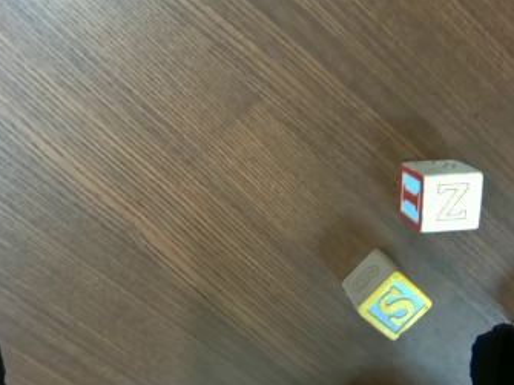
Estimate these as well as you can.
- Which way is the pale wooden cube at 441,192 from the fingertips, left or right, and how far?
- right by 9.5 centimeters
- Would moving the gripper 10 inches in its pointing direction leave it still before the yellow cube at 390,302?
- no
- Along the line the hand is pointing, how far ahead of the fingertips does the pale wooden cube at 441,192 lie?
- 14.5 centimeters
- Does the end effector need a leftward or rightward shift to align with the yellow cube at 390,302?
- right
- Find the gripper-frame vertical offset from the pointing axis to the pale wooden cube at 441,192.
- down by 4.2 centimeters
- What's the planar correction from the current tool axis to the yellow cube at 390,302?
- right by 7.3 centimeters / down by 9.8 centimeters
